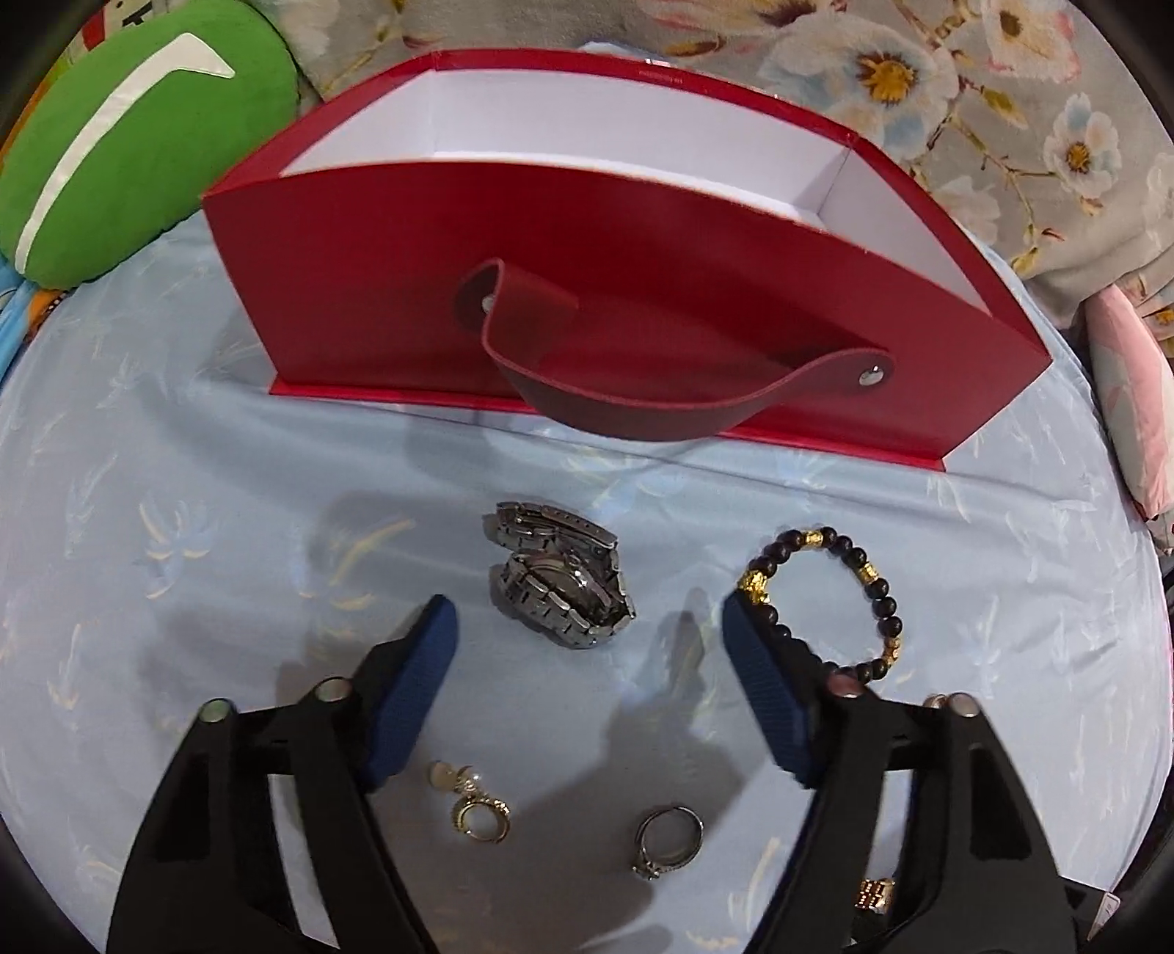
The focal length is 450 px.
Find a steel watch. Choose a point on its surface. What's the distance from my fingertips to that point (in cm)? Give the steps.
Where the fingertips would meet: pixel (586, 594), depth ≈ 13.1 cm
Steel watch: pixel (560, 574), depth ≈ 11.9 cm
Forward = object depth − fingertip depth = 11.9 − 13.1 = -1.2 cm
Right of the fingertips ≈ -0.7 cm
Down from the fingertips ≈ -0.8 cm
Straight-line distance = √(forward² + right² + down²) = √((-1.2)² + (-0.7)² + (-0.8)²) = 1.6 cm
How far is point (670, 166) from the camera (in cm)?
28.1
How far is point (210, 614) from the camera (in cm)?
10.5
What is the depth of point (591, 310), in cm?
12.4
